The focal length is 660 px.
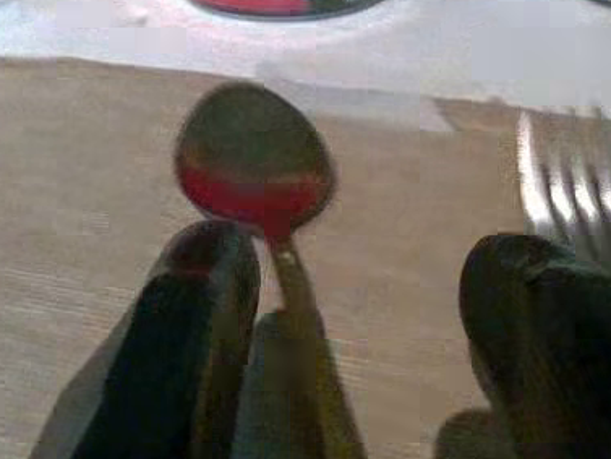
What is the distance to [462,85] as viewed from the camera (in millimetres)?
223

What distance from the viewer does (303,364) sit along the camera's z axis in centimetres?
12.8

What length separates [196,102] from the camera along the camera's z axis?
0.213 meters

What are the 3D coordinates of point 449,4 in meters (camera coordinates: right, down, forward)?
(0.064, -0.100, 0.288)

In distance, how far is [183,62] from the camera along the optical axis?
0.244 meters

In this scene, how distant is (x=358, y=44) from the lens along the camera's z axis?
25.5cm

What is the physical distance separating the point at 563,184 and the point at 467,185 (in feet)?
0.083

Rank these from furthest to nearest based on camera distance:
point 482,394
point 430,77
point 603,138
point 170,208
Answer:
point 430,77 > point 603,138 > point 170,208 > point 482,394

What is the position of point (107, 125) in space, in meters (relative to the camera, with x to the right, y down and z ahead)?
(-0.061, -0.032, 0.203)

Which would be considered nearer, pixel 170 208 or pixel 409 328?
pixel 409 328

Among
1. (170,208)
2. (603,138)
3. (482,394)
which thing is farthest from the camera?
(603,138)

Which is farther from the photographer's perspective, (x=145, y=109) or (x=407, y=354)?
(x=145, y=109)

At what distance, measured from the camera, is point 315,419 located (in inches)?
4.68

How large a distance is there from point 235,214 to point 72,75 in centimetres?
11.0

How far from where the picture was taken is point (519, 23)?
0.883 ft

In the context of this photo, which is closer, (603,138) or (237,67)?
(603,138)

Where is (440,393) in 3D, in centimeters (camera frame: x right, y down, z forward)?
(2.5, 3.0, 12.2)

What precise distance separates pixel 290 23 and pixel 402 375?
0.188m

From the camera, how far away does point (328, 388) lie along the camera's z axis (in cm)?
12.4

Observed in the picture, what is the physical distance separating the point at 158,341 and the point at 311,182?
10.3 cm

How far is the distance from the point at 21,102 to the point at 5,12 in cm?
9.8

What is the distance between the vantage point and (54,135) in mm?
200

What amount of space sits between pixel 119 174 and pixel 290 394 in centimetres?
8.9
